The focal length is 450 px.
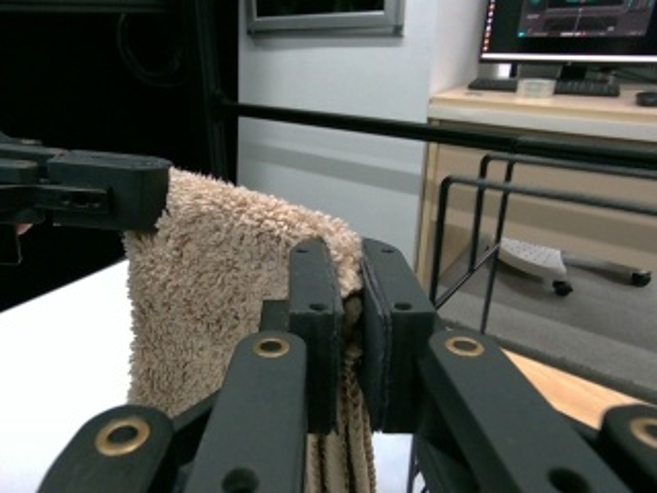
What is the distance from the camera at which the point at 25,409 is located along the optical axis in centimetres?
40.6

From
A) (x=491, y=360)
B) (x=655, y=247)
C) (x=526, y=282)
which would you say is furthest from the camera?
(x=526, y=282)

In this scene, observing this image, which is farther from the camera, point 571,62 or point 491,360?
point 571,62

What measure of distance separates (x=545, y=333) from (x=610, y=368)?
0.21 m

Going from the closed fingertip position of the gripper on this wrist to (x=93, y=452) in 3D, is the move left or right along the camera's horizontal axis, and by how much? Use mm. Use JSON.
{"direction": "left", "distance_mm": 30}

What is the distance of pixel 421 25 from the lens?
4.370 ft

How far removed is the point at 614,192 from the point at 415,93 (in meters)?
0.63

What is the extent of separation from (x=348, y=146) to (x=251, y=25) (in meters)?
0.58

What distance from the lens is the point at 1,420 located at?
1.292 ft

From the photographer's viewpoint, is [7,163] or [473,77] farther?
[473,77]

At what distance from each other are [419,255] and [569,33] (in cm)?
87.5

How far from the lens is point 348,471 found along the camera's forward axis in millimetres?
94

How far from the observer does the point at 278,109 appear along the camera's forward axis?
1.40 metres

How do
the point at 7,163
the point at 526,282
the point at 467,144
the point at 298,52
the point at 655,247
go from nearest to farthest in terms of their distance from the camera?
the point at 7,163, the point at 467,144, the point at 655,247, the point at 298,52, the point at 526,282

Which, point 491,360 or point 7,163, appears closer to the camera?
point 491,360

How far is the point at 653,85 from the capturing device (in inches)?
57.79

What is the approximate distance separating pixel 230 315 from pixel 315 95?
1573 millimetres

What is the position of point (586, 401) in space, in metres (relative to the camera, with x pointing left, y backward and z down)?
(-0.260, -0.463, 0.157)

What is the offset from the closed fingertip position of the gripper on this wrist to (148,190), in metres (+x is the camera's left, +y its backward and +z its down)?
(0.066, -0.041, -0.028)

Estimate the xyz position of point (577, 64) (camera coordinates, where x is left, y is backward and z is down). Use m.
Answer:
(-0.828, -1.525, -0.605)

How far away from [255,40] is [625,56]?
1.24 metres

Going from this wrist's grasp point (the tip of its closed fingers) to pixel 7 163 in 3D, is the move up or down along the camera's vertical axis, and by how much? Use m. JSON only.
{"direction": "up", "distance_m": 0.036}

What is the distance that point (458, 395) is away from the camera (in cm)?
6.1

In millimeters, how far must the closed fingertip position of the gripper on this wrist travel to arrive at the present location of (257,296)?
37

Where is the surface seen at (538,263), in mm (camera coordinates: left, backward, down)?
(-810, -1767, 67)

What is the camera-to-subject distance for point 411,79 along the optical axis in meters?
1.41

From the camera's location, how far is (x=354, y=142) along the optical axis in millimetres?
1617
